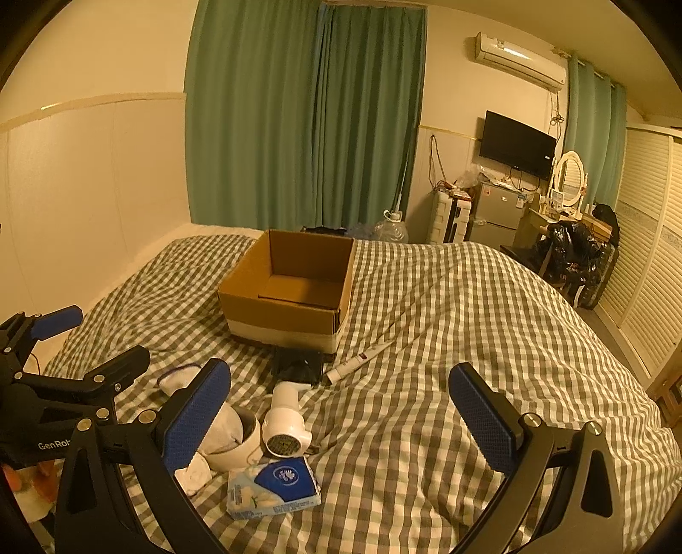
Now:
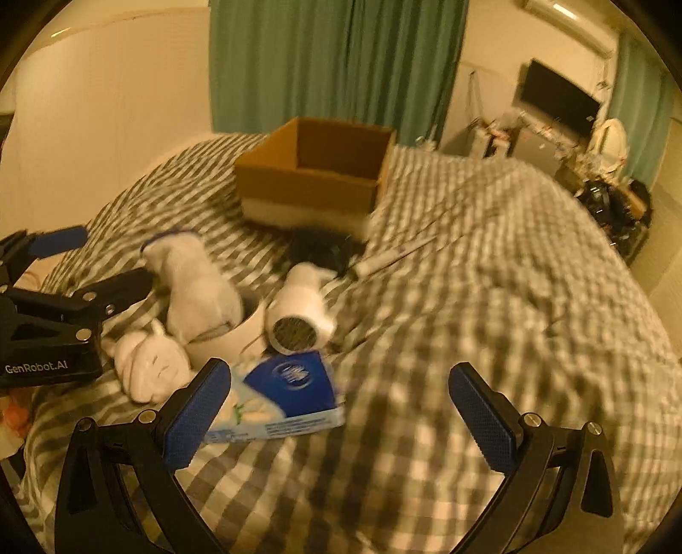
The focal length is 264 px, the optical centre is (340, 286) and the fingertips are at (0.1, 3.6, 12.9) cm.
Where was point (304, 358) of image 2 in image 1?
[293, 463]
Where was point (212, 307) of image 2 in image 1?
[223, 430]
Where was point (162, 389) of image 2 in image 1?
[193, 486]
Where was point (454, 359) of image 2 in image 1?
[396, 457]
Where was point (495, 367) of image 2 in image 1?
[428, 459]
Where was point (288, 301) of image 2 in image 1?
[276, 422]
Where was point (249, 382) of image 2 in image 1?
[258, 482]
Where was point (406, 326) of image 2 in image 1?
[364, 432]
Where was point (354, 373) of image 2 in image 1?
[327, 470]
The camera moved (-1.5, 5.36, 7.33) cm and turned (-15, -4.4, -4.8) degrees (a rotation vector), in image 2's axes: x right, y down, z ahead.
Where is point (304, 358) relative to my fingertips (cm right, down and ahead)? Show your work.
Same point in image 1: (293, 463)
Lens distortion: too large to triangulate
Estimated depth ~ 14.8 cm
Right of the camera ~ -2.1 cm
Down from the camera ~ 4.2 cm
Offset = (right, down, depth) - fingertips = (-2.1, 4.2, 14.8) - (0.1, 3.6, 12.9) = (-2.2, 0.6, 1.9) cm
Is that point where the fingertips would close? no
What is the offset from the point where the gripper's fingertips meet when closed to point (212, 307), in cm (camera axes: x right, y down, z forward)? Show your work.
Same point in image 1: (223, 430)
Lens distortion: too large to triangulate
Estimated depth ~ 15.6 cm
Right of the camera ~ -8.3 cm
Down from the camera ~ 1.4 cm
Offset = (right, down, depth) - fingertips = (-8.3, 1.4, 15.6) - (0.1, 3.6, 12.9) = (-8.4, -2.2, 2.7) cm
Is that point where the fingertips would close? no
